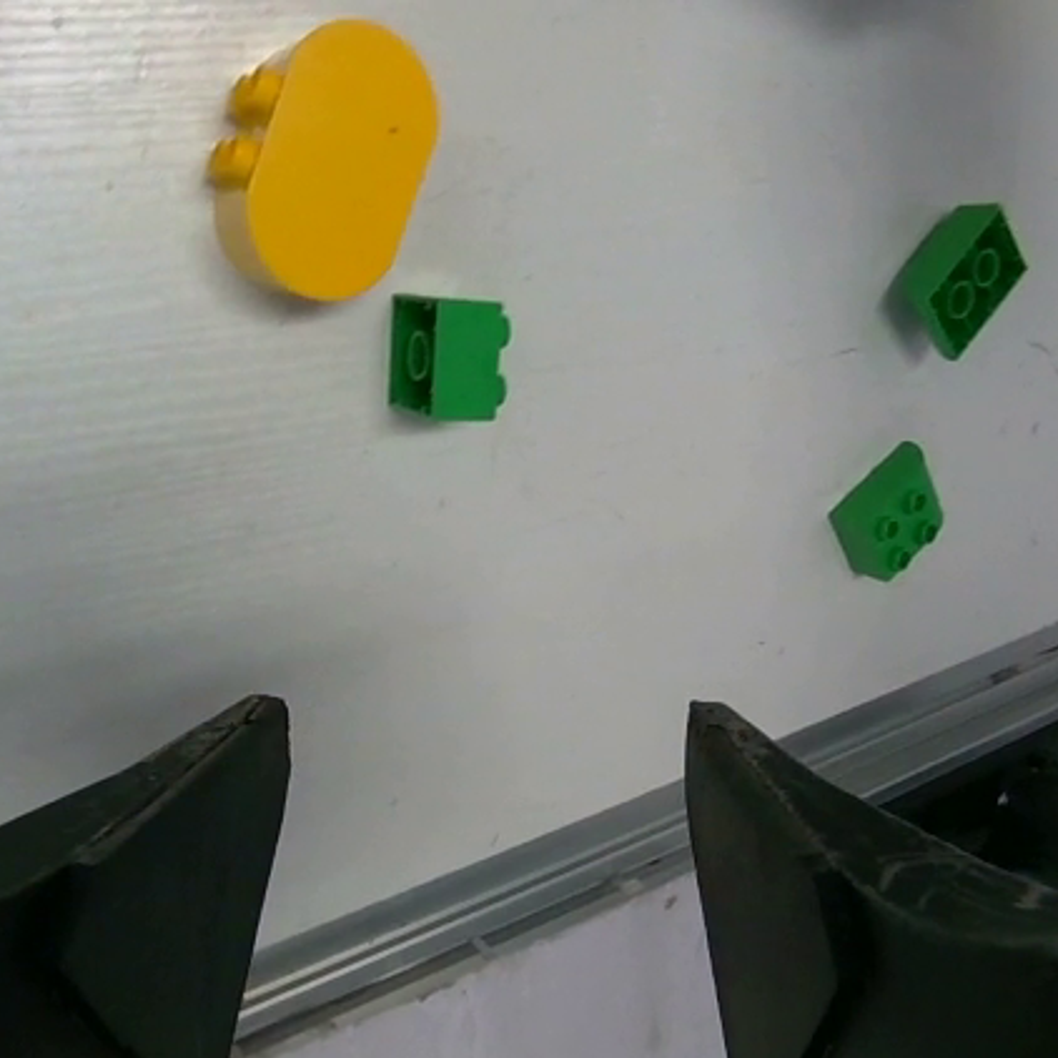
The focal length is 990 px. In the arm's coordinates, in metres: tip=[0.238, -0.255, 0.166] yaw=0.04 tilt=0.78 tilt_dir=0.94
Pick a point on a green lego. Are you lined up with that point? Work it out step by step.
Green lego: at (450, 344)
Spot straight below the gripper: (214, 534)
Gap right in the picture ≈ 0.056 m
Gap up in the picture ≈ 0.051 m
Picture right, in the arm's axes = (cos(yaw), sin(yaw)) = (cos(0.04), sin(0.04)) = (0.999, 0.040)
Picture up, in the arm's axes = (-sin(yaw), cos(yaw)) = (-0.040, 0.999)
Move = gap right × picture right + gap up × picture up = 0.056 × (0.999, 0.040) + 0.051 × (-0.040, 0.999) = (0.054, 0.053) m
New position = tip + move = (0.238, -0.255) + (0.054, 0.053) = (0.292, -0.202) m
Distance to move = √(0.054² + 0.053²) = 0.076 m
Lined up (within 0.02 m)? 0.076 ≥ 0.02, so no
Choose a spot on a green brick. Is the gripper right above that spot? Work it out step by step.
Green brick: at (968, 264)
Spot straight below the gripper: (214, 534)
Gap right in the picture ≈ 0.270 m
Gap up in the picture ≈ 0.074 m
Picture right, in the arm's axes = (cos(yaw), sin(yaw)) = (cos(0.04), sin(0.04)) = (0.999, 0.040)
Picture up, in the arm's axes = (-sin(yaw), cos(yaw)) = (-0.040, 0.999)
Move = gap right × picture right + gap up × picture up = 0.270 × (0.999, 0.040) + 0.074 × (-0.040, 0.999) = (0.267, 0.085) m
New position = tip + move = (0.238, -0.255) + (0.267, 0.085) = (0.505, -0.170) m
Distance to move = √(0.267² + 0.085²) = 0.280 m
Lined up (within 0.02 m)? 0.280 ≥ 0.02, so no
